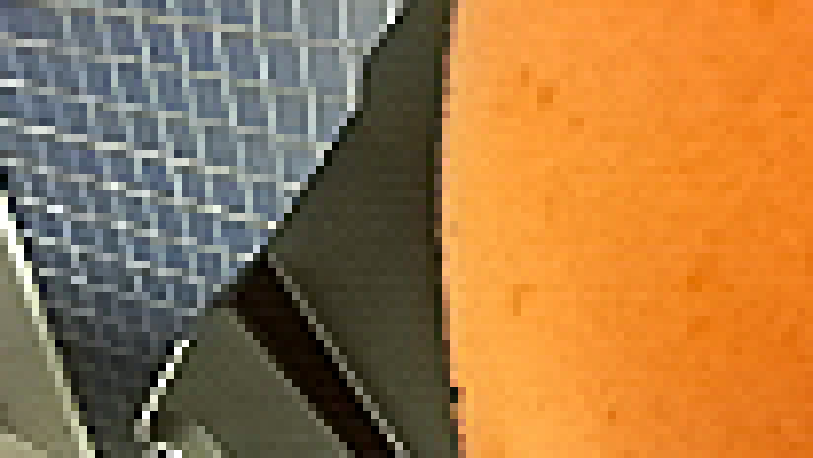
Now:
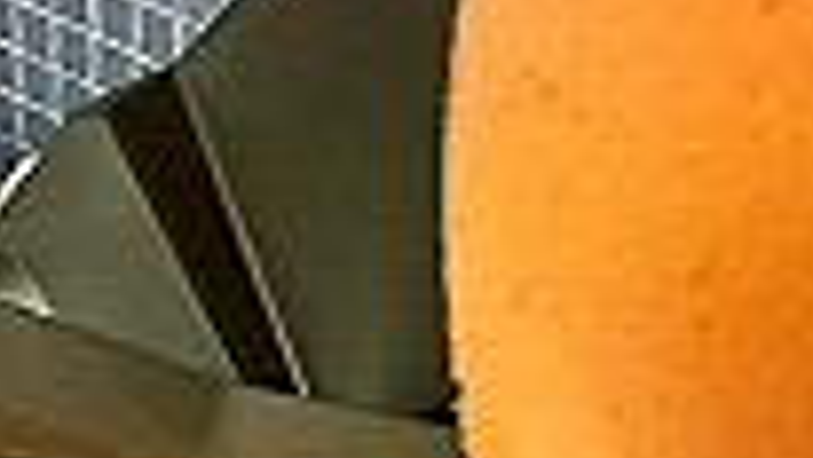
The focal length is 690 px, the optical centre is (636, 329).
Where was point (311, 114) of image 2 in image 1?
[374, 272]
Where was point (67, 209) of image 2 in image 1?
[217, 375]
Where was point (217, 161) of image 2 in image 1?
[311, 313]
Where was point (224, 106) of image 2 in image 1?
[309, 274]
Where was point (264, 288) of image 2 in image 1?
[368, 402]
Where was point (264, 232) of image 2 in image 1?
[359, 361]
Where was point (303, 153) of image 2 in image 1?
[375, 301]
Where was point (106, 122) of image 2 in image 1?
[233, 309]
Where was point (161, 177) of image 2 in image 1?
[278, 339]
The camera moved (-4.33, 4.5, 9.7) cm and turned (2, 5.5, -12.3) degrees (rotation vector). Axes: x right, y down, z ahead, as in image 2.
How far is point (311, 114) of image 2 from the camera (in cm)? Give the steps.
Same point in image 1: (374, 272)
Lens distortion: small
Without the rotation = (374, 272) rotated by (-2, -5.5, 12.3) degrees = (313, 230)
Parallax in y = 230 - 114 = 116 px
Pixels from centre = 230 - 329 = -99 px
Depth = (focal length * move down - pixels from centre * move ahead) / parallax = (690 * 4.5 - (-99) * 9.7) / 116 = (3105 - (-960.3)) / 116 = 4065.3 / 116 = 35.0 cm
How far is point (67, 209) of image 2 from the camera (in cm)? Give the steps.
Same point in image 1: (217, 375)
Lens distortion: small
Without the rotation = (217, 375) rotated by (-2, -5.5, 12.3) degrees = (118, 299)
Parallax in y = 299 - 209 = 90 px
Pixels from centre = 299 - 329 = -30 px
Depth = (focal length * move down - pixels from centre * move ahead) / parallax = (690 * 4.5 - (-30) * 9.7) / 90 = (3105 - (-291)) / 90 = 3396 / 90 = 37.7 cm
